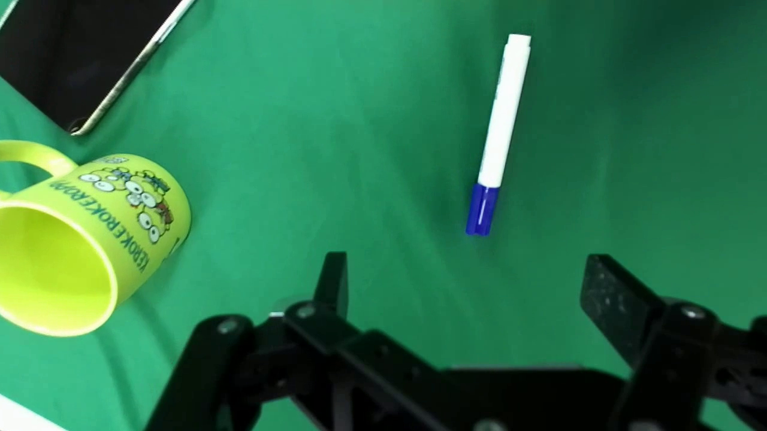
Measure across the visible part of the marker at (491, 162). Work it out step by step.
Actual size ≈ 13.2 cm
Edges: (476, 234), (520, 35)
Apparent size = √((520 - 476)² + (234 - 35)²) = 204 px
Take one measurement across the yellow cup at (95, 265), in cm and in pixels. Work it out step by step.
Actual size ≈ 10.8 cm
Edges: (95, 160), (95, 328)
Apparent size = 328 - 160 = 168 px
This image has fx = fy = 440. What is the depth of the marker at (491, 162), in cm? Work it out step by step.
Distance from the camera = focal length × actual size / apparent size = 440 × 13.2 / 204 = 28.5 cm
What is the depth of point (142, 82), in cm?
29.2
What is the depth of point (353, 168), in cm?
31.0
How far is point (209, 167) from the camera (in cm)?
31.5
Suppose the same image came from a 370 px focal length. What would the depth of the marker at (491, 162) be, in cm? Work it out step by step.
Distance from the camera = focal length × actual size / apparent size = 370 × 13.2 / 204 = 23.9 cm
